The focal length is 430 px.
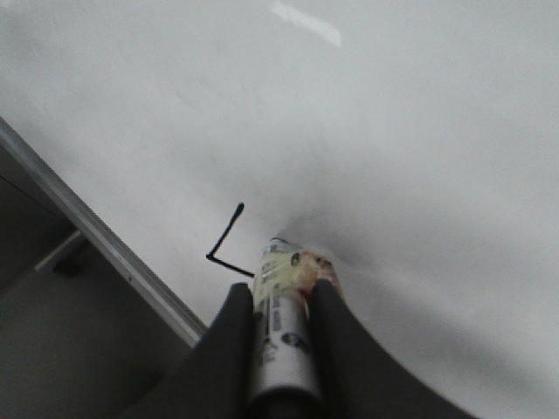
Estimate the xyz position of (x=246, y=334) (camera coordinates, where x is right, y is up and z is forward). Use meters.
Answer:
(-0.007, -0.027, 0.087)

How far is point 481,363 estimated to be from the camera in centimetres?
16.4

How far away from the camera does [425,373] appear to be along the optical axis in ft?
0.588

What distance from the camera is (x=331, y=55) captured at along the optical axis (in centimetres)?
17.4

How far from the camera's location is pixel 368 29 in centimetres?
16.2

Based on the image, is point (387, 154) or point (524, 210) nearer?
point (524, 210)

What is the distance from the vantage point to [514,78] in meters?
0.138

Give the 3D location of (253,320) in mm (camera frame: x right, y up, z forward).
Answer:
(-7, -27, 97)

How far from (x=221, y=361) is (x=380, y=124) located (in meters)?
0.119

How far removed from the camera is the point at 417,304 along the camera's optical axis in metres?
0.175

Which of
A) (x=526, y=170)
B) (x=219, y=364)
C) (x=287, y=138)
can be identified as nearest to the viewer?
(x=219, y=364)

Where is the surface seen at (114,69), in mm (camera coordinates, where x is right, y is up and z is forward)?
(-99, 77, 253)

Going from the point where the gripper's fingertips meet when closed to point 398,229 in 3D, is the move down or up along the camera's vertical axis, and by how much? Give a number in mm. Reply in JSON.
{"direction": "up", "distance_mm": 20}

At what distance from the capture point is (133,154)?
0.850 feet

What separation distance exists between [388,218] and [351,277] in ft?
0.110

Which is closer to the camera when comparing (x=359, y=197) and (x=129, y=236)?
(x=359, y=197)

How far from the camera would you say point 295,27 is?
180 millimetres

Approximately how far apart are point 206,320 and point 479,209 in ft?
0.540

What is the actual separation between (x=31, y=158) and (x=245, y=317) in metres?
0.305

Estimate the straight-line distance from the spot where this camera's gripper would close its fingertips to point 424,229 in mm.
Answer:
76

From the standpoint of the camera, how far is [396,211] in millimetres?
172

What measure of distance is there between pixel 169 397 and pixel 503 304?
0.431 ft

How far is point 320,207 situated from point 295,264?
6.7 cm

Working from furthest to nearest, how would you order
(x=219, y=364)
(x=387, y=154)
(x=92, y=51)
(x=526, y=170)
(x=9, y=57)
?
(x=9, y=57) → (x=92, y=51) → (x=387, y=154) → (x=526, y=170) → (x=219, y=364)

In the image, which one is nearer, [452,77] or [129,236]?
[452,77]

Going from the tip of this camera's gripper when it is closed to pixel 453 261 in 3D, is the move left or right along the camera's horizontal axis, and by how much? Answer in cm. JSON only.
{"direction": "right", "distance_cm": 6.4}

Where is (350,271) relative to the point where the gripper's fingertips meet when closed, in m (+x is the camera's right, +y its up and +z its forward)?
(0.029, 0.000, 0.073)
